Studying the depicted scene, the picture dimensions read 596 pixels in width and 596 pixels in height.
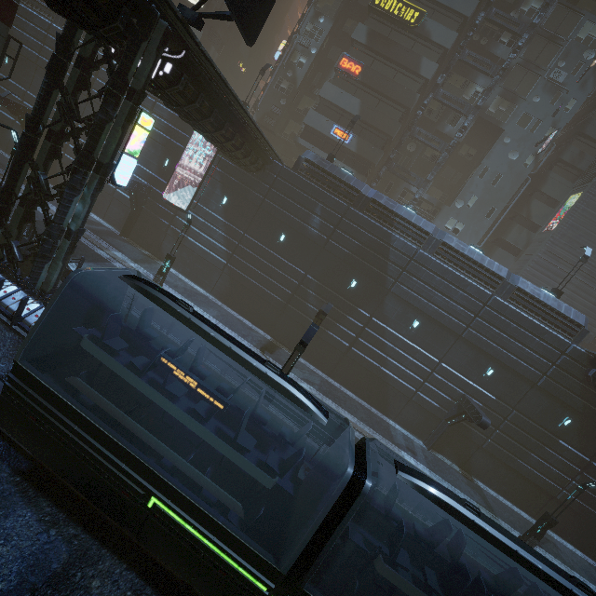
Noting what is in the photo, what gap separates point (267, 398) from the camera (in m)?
11.6

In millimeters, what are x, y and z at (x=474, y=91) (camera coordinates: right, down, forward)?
(18284, -21371, 30875)

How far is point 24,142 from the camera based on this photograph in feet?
37.0

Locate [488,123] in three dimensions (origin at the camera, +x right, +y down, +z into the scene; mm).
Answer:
(19901, -18246, 31141)

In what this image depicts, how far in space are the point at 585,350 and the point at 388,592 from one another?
2235cm

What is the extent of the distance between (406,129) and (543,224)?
59.1 feet

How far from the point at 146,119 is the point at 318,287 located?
1493 centimetres

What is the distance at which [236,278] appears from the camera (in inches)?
962

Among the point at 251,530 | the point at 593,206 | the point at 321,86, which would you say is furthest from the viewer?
the point at 321,86

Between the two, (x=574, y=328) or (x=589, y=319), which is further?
(x=589, y=319)

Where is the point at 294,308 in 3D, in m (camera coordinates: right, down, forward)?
(-0.26, 0.86, 23.81)

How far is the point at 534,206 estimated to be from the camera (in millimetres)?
32062

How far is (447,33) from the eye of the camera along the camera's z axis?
28156 mm

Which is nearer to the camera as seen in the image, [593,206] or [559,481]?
[559,481]

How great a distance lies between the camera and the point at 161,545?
709 centimetres

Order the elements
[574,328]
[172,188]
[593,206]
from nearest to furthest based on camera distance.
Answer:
[574,328]
[172,188]
[593,206]

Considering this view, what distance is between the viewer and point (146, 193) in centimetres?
2481

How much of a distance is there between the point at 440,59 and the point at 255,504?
39.7m

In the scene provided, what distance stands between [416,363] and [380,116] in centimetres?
2438

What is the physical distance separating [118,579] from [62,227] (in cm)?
1166

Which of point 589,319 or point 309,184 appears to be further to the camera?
point 589,319

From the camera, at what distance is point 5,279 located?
35.7ft

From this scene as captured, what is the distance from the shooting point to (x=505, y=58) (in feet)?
98.4
